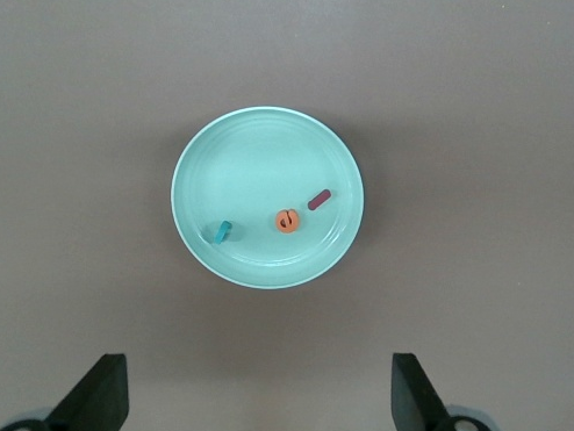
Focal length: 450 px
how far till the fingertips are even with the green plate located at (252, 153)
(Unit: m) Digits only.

0.312

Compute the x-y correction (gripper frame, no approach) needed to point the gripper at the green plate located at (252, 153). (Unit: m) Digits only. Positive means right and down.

(-0.028, -0.076)

